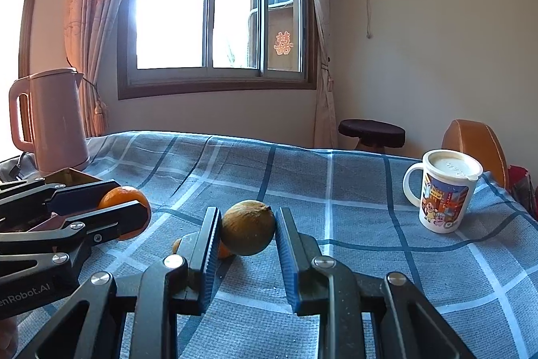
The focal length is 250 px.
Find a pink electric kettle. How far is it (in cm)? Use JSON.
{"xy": [51, 119], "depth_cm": 39.7}
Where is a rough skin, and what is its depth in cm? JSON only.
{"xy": [248, 227], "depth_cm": 10.7}
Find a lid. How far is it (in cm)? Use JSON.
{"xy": [451, 165], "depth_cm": 25.7}
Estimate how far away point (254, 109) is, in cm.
183.5
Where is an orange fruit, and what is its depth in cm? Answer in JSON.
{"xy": [122, 196], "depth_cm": 14.4}
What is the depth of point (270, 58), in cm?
201.3
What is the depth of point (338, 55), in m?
2.335
